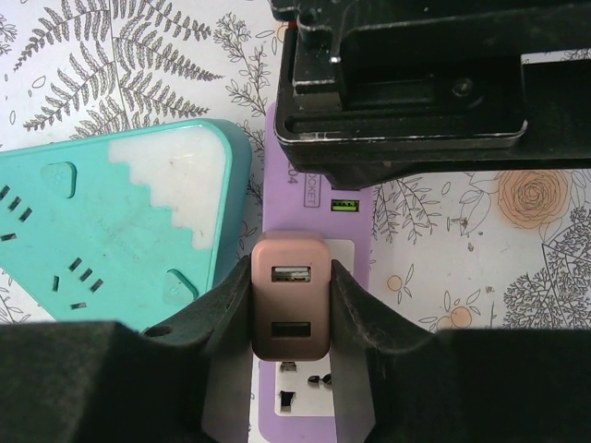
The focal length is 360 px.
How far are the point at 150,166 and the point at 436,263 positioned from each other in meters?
0.150

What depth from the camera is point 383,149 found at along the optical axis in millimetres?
76

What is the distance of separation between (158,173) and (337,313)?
0.093 m

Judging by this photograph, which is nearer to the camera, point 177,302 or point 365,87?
point 365,87

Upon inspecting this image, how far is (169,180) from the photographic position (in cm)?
14.2

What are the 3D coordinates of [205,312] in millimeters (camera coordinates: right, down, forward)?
(-23, 23, 89)

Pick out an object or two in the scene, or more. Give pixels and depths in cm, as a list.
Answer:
- pinkish-brown plug [290,314]: 11.4 cm
- teal triangular strip [102,240]: 15.0 cm

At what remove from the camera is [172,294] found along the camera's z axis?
5.93 inches

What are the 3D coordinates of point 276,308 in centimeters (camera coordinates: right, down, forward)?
(-0.6, 2.8, 11.3)

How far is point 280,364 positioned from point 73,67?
178 millimetres

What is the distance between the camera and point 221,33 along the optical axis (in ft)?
0.599

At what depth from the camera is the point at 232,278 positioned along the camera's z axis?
0.378 feet

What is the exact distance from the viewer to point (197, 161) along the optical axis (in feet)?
0.456

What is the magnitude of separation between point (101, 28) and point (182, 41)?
0.134 ft

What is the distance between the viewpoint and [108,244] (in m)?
0.150

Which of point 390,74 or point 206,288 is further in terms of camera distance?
point 206,288

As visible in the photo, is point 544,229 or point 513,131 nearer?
point 513,131

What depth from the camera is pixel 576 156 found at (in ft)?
0.236
